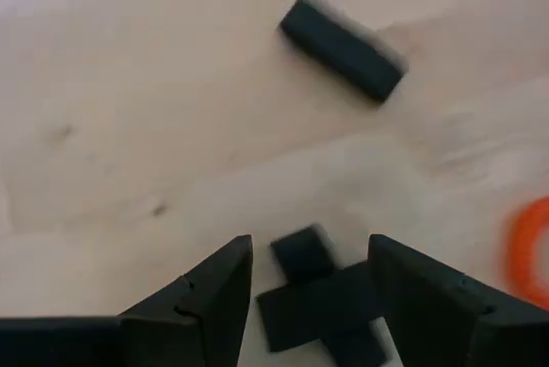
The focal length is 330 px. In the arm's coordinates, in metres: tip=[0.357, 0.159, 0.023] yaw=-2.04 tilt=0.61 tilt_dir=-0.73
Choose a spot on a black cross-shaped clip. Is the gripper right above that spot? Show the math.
Black cross-shaped clip: at (318, 295)
Spot straight below the gripper: (307, 246)
Gap right in the picture ≈ 0.003 m
Gap up in the picture ≈ -0.017 m
Picture right, in the arm's axes = (cos(yaw), sin(yaw)) = (cos(-2.04), sin(-2.04)) = (-0.452, -0.892)
Picture up, in the arm's axes = (-sin(yaw), cos(yaw)) = (0.892, -0.452)
Move = gap right × picture right + gap up × picture up = 0.003 × (-0.452, -0.892) + (-0.017) × (0.892, -0.452) = (-0.017, 0.005) m
Goal = tip + move = (0.357, 0.159) + (-0.017, 0.005) = (0.340, 0.164) m
Length of the move = √((-0.017)² + 0.005²) = 0.018 m
Lined up (within 0.02 m)? 0.018 < 0.02, so yes
